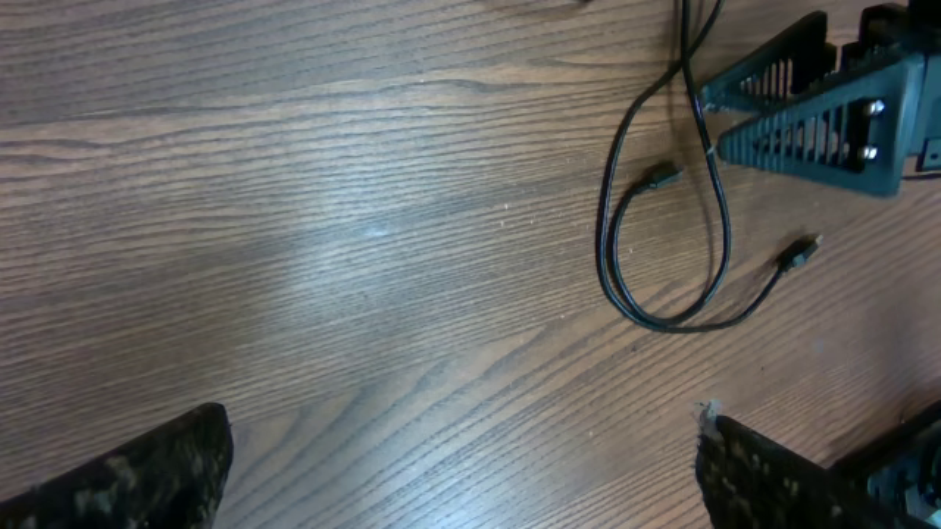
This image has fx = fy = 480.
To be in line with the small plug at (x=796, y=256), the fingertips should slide 258 millimetres right.
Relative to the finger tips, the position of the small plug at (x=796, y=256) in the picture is higher.
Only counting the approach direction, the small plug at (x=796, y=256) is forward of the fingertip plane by 272 millimetres.
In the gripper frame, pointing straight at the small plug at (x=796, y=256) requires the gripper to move down.
